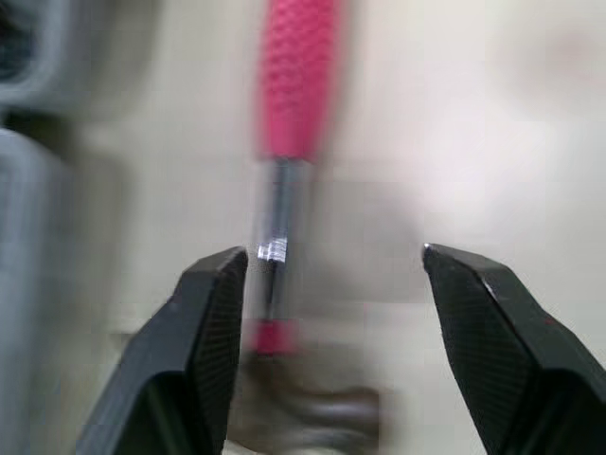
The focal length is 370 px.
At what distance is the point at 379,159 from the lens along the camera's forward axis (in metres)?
0.108

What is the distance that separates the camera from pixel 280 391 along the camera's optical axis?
0.340 ft

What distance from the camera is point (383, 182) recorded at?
0.353ft

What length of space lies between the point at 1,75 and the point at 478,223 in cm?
14.2

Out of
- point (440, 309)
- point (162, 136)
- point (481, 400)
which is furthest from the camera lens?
point (162, 136)

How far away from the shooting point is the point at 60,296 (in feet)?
0.343

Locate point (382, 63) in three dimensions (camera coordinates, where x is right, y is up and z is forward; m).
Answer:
(0.023, 0.049, 0.110)

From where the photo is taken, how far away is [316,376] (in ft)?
0.340

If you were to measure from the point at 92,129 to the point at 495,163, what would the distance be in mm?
123

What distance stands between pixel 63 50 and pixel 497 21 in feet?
0.412

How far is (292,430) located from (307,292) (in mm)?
39

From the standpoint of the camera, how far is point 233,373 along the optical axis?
3.46 inches

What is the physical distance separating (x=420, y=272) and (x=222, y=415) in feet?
0.202

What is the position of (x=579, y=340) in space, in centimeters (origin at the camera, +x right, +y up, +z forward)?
(4.6, -1.9, 6.1)

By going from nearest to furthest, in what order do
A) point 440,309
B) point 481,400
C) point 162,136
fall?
point 481,400
point 440,309
point 162,136

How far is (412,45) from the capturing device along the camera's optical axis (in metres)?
0.109

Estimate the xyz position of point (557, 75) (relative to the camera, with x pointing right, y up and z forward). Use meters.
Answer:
(0.072, 0.043, 0.103)

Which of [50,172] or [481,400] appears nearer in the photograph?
[481,400]

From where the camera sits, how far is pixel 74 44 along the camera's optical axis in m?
0.107

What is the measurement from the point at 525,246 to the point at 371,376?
54 mm

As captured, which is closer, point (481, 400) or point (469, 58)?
point (481, 400)

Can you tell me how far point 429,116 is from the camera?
0.108 metres
